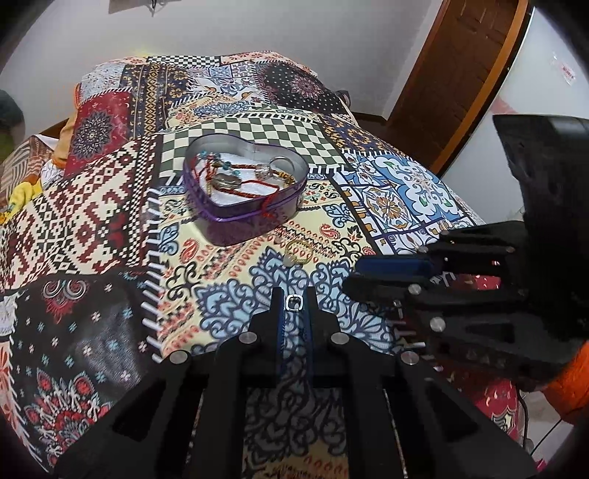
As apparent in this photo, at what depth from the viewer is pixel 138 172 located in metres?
0.172

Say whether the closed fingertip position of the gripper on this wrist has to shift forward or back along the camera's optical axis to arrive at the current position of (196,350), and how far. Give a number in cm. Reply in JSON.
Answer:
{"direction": "back", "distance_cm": 3.5}

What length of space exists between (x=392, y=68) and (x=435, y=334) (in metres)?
2.180

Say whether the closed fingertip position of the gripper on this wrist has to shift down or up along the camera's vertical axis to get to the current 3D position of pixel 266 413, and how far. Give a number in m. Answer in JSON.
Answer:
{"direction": "down", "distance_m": 0.044}

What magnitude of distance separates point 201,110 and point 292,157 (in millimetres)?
280

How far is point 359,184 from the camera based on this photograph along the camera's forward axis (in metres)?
0.235

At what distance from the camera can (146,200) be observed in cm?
15.7

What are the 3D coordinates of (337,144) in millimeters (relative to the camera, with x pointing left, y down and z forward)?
(-55, -123, 279)

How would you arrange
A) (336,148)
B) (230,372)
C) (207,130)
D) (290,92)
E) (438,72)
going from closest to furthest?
1. (230,372)
2. (207,130)
3. (336,148)
4. (290,92)
5. (438,72)

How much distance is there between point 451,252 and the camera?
11.8cm

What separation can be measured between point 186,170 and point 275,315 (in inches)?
4.63

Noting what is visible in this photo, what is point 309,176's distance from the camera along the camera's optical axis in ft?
0.722

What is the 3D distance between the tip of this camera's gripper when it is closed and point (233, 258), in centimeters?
4.5

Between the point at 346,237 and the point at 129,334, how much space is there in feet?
0.558

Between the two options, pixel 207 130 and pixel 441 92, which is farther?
pixel 441 92

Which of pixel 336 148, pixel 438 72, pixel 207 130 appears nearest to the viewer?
pixel 207 130

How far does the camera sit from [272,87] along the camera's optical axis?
54.1 centimetres

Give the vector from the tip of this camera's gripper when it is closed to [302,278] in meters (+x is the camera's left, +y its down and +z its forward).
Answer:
(-0.005, -0.009, 0.011)

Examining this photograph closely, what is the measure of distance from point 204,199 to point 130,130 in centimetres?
40.1

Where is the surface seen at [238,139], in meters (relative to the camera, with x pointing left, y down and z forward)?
(0.050, -0.087, 0.182)

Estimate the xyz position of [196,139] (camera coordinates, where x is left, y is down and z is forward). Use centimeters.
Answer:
(8.2, -8.1, 16.3)

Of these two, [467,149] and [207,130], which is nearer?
[207,130]

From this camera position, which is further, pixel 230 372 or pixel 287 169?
pixel 287 169

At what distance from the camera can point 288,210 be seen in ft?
0.547

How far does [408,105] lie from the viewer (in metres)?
1.587

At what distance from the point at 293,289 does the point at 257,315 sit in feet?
0.143

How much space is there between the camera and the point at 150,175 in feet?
0.560
